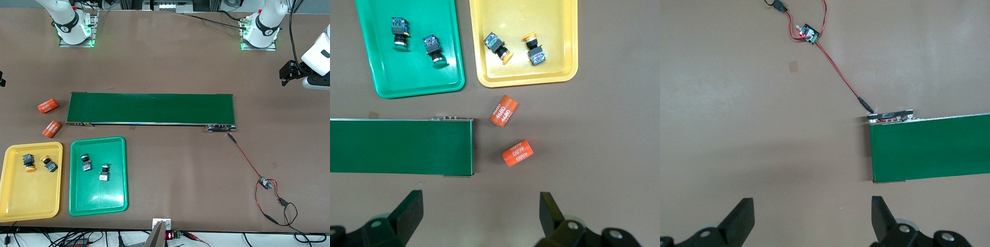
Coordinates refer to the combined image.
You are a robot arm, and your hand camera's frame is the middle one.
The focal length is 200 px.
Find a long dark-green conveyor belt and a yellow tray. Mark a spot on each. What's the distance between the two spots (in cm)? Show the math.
Long dark-green conveyor belt: pixel (397, 146), depth ≈ 52.8 cm
Yellow tray: pixel (536, 74), depth ≈ 54.6 cm
Difference in the image plane ≈ 42.0 cm
Depth difference = 54.6 - 52.8 = 1.8 cm
Straight-line distance = √(difference in the image plane² + depth difference²) = √(42.0² + 1.8²) = 42.0 cm
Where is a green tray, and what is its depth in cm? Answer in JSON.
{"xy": [408, 77], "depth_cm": 56.1}
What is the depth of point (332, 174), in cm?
62.5
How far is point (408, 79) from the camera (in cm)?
56.2
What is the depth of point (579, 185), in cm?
60.2
